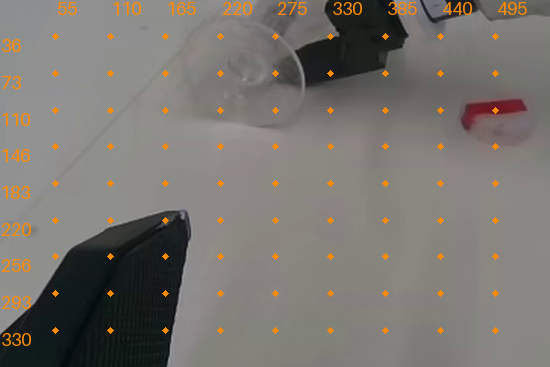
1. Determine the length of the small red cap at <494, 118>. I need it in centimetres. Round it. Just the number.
4
